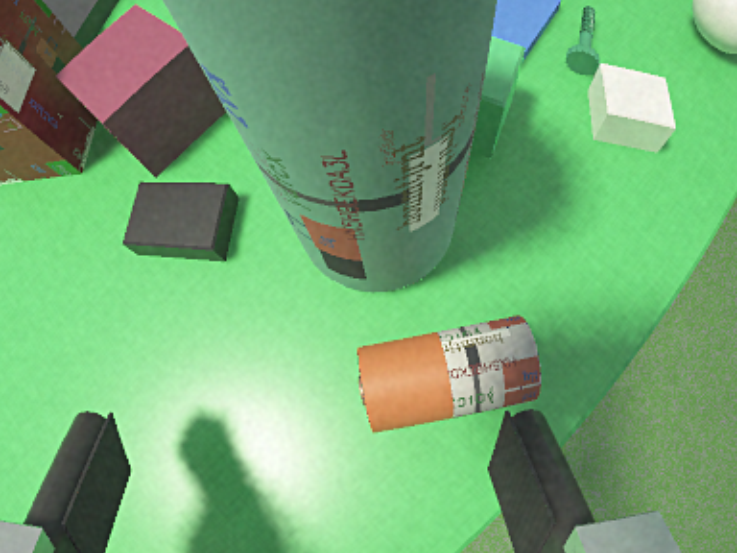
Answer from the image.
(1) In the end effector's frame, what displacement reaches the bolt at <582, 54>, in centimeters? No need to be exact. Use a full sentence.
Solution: Relative to the jaws and in their own frame, the bolt at <582, 54> is 11 cm to the right, 10 cm up and 10 cm forward.
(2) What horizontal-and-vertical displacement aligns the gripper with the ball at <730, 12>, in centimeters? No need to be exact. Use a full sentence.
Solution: In the plane at right angles to the fingers, the tool must move to align with the ball at <730, 12> by 18 cm to the right and 14 cm up.
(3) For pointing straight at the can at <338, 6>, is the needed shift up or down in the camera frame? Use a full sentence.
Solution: To aim directly at the can at <338, 6>, the end effector must shift, in its own camera frame, up.
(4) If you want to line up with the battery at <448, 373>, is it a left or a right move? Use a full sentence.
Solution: Horizontally, the battery at <448, 373> is offset from the gripper to the right.
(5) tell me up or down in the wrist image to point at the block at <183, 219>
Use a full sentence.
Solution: For pointing at the block at <183, 219>, the required shift in the wrist image is up.
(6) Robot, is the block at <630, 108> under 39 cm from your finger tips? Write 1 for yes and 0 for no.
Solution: 1
